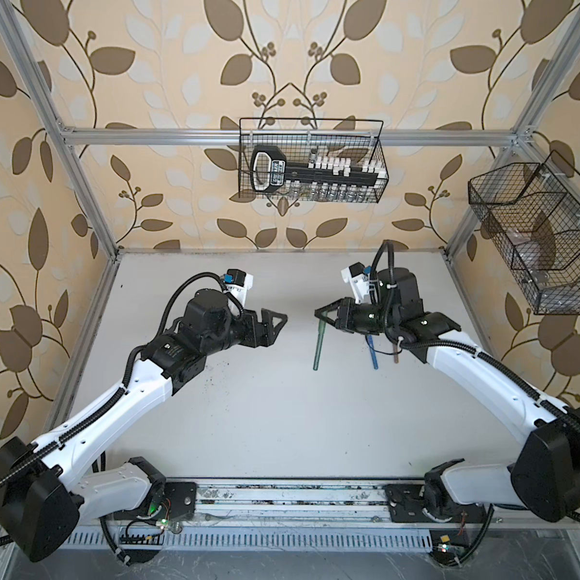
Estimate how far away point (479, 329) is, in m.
1.076
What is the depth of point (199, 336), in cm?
56.7
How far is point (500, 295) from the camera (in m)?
1.020
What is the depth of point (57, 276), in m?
0.951
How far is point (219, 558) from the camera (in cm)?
69.4
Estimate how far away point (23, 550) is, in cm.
40.4
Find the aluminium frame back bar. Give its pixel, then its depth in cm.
(69, 137), 93.0 cm
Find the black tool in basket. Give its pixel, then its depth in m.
(271, 170), 0.847 m
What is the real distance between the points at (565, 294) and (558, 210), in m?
0.247
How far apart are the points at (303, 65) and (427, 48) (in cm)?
27.4
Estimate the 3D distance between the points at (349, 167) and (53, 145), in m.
0.766
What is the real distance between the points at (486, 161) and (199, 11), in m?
0.835
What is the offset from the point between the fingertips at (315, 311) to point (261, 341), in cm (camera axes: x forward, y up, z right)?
-13.5, -4.7, -12.2
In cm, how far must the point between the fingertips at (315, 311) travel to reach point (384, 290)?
20.0
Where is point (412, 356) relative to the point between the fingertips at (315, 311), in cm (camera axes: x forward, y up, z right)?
-19.4, -6.4, 13.7
